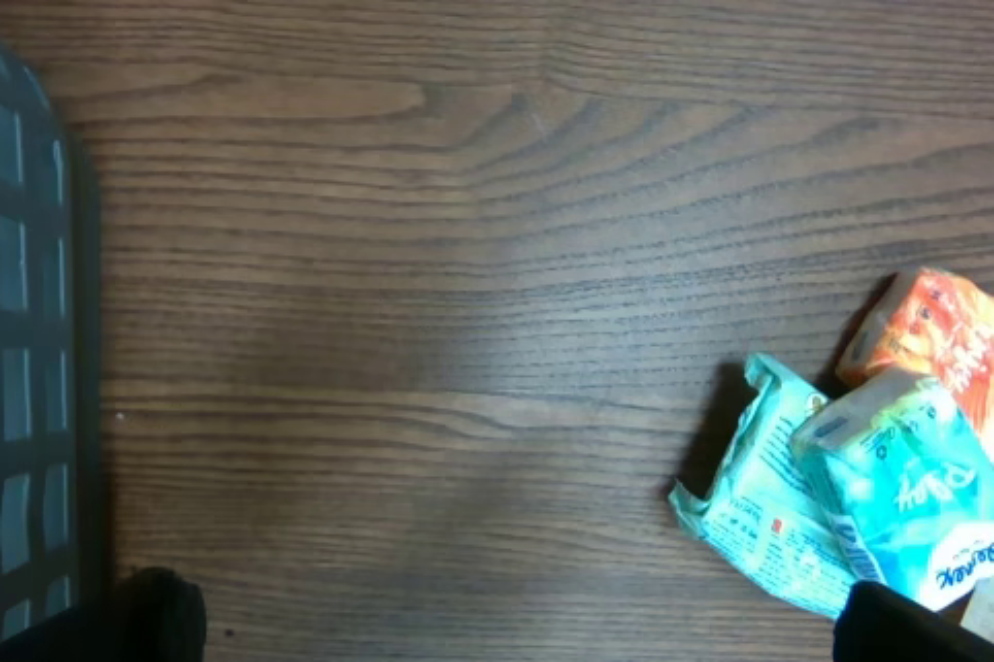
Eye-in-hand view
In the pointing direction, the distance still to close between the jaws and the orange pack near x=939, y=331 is 16.2 cm.
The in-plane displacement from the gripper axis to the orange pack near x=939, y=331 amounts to 16.1 cm to the right and 2.4 cm down.
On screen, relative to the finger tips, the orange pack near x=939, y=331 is higher.
